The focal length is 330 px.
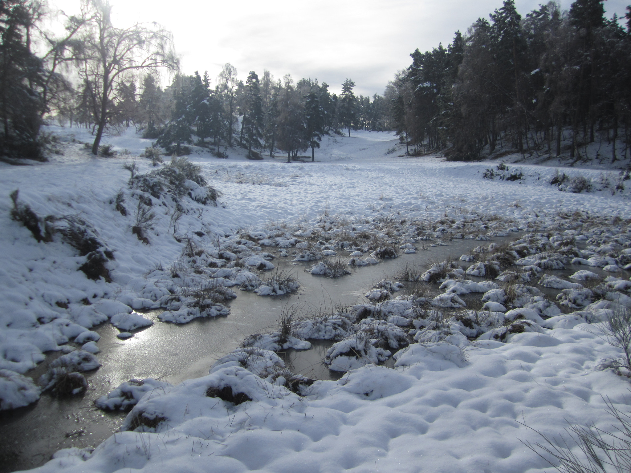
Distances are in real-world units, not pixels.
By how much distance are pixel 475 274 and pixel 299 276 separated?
12.3 ft

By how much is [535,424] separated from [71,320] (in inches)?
215

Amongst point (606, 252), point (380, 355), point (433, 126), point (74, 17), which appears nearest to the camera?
point (380, 355)

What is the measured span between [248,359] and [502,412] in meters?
2.54

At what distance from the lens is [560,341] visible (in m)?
4.17

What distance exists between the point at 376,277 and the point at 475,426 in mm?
4510

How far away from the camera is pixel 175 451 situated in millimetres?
2350

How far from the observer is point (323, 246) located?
9250 mm

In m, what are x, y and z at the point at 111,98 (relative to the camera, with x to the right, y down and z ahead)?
(-9.36, -6.34, 15.37)

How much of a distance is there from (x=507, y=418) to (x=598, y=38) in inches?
1141

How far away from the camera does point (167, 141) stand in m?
38.1

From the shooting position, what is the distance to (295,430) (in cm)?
270

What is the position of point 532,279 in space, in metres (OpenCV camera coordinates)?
(4.41, 0.87, 6.80)

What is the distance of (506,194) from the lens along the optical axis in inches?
674

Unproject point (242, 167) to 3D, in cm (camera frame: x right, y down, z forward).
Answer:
(-575, -543, 2652)

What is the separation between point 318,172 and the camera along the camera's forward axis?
27.2 meters

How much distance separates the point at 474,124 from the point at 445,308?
2623 cm

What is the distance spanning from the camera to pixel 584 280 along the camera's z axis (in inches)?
256

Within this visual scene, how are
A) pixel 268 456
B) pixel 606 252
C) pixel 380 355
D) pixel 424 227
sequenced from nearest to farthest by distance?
1. pixel 268 456
2. pixel 380 355
3. pixel 606 252
4. pixel 424 227

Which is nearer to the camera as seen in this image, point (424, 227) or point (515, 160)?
point (424, 227)

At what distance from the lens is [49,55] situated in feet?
43.4

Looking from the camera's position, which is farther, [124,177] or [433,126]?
[433,126]

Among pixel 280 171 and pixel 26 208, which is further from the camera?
pixel 280 171
